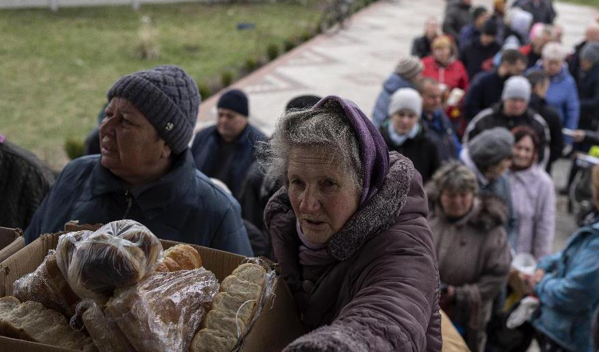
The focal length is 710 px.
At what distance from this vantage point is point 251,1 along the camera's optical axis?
23.9 metres

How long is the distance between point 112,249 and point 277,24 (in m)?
19.4

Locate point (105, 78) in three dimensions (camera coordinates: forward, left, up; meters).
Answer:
(13.89, 3.74, 1.87)

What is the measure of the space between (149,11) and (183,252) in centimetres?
2048

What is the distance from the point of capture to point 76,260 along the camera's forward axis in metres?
1.53

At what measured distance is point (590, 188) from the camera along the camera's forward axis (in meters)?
6.77

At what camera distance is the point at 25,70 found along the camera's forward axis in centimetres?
1402

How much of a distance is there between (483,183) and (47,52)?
12.3 metres

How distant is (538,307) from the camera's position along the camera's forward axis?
462cm

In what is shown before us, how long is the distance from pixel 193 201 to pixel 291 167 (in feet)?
3.69

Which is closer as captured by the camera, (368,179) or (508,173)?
(368,179)

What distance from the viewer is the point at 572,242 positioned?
4.45 meters

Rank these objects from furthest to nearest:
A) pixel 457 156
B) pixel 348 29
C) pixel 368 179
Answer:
1. pixel 348 29
2. pixel 457 156
3. pixel 368 179

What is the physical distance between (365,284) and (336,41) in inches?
699

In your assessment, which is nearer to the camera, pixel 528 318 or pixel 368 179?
pixel 368 179

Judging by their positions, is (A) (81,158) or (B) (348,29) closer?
(A) (81,158)

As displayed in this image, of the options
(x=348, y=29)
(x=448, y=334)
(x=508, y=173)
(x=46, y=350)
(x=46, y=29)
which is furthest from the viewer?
(x=348, y=29)

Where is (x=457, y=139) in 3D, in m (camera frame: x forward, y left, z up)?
(7.73, -1.74, 0.40)

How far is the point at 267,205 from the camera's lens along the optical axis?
2105 mm

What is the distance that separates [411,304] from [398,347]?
0.14m

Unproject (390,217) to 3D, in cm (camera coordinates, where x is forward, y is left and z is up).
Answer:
(179, -23, -10)

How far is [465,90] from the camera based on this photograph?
30.9 ft

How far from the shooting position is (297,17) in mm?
21733
